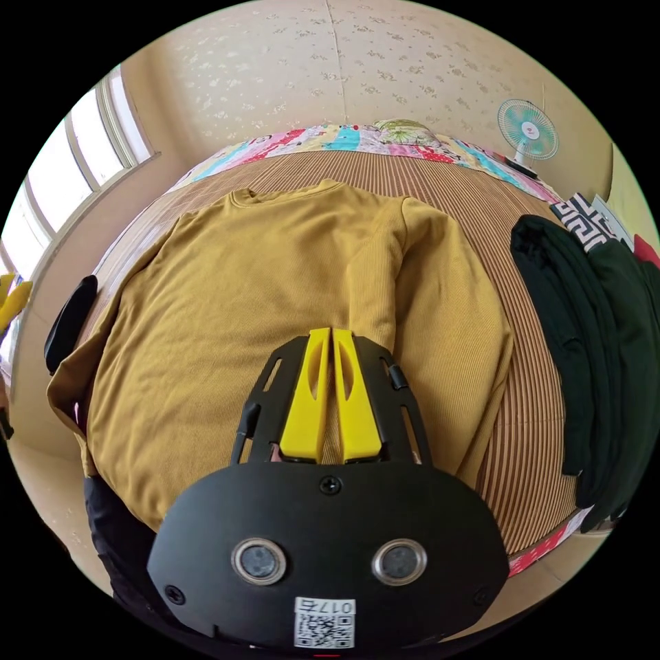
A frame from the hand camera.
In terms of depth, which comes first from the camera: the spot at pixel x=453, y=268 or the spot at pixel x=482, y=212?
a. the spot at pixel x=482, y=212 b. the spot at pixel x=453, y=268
b

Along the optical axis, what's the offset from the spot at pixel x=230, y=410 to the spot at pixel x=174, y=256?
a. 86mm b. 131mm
b

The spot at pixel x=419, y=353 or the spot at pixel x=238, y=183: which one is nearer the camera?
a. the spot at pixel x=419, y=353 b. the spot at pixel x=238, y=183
a

